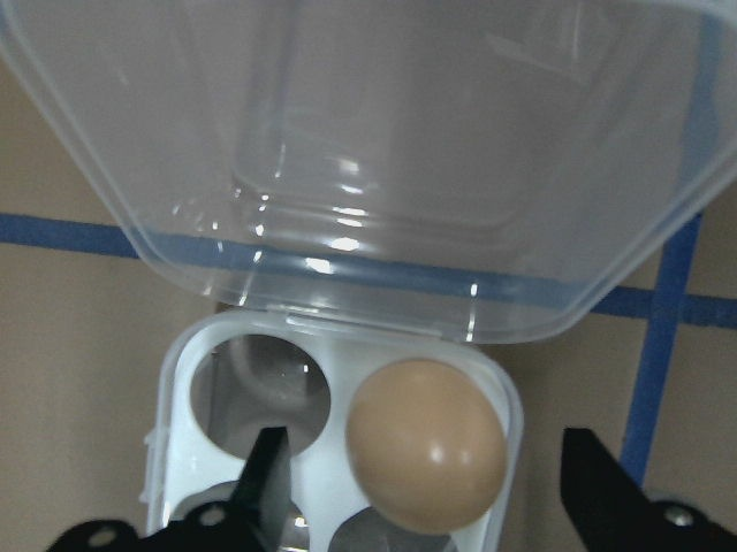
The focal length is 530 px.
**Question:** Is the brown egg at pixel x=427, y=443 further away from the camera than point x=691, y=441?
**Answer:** no

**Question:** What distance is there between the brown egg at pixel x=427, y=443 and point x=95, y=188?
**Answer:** About 135 mm, straight-line.

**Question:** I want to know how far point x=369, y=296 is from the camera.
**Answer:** Estimated at 178 mm.

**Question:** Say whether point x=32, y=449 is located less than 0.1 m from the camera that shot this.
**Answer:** no

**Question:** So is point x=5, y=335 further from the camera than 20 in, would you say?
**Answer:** no

